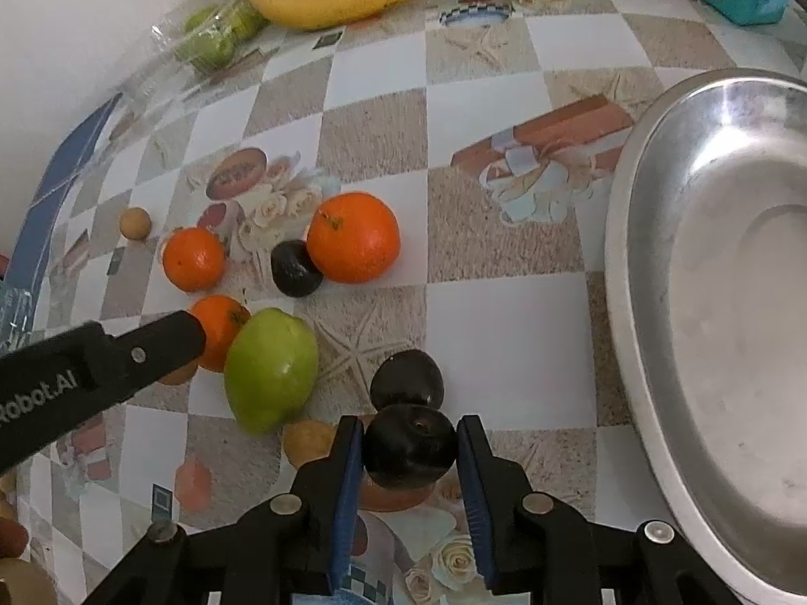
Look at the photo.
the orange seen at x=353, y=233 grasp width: 1.5 inches.
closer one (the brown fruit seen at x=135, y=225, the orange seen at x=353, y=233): The orange.
